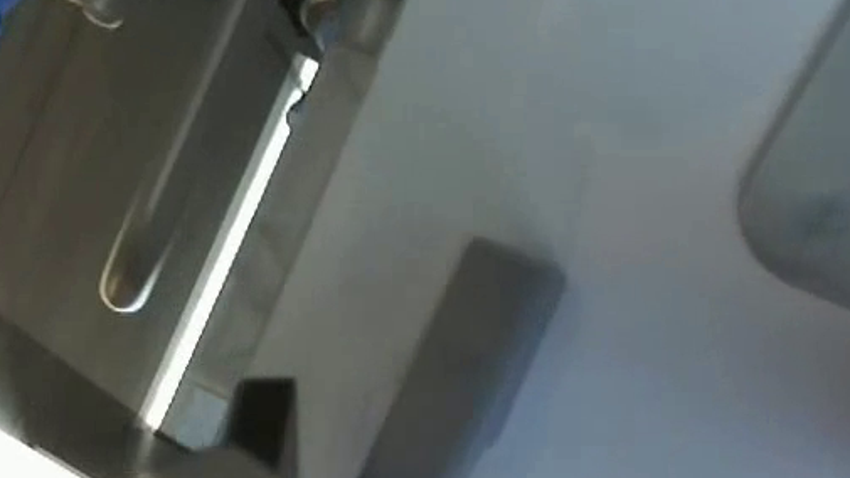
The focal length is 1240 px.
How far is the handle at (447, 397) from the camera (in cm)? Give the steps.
Real span ≈ 1.5 cm
Endpoints: (402, 377), (506, 425)
Span in pixels = √((506 − 402)² + (425 − 377)²) = 115 px
Distance = focal length × real span / span in pixels = 1240 × 1.5 / 115 = 16.2 cm
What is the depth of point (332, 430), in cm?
16.2
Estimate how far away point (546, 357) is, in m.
0.162
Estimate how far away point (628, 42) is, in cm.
16.4
